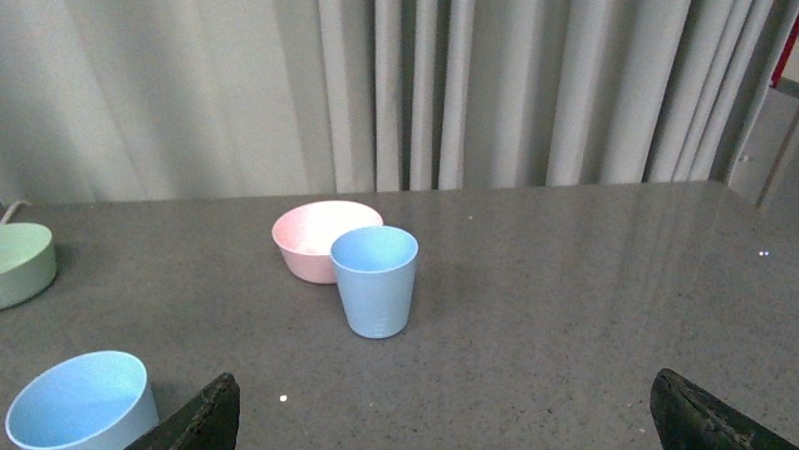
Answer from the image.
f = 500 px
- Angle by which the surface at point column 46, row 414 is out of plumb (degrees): 16°
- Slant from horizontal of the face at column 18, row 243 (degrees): 38°
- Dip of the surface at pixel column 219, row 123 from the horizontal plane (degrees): 86°
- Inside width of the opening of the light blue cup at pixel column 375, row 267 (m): 0.071 m
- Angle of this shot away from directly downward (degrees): 62°
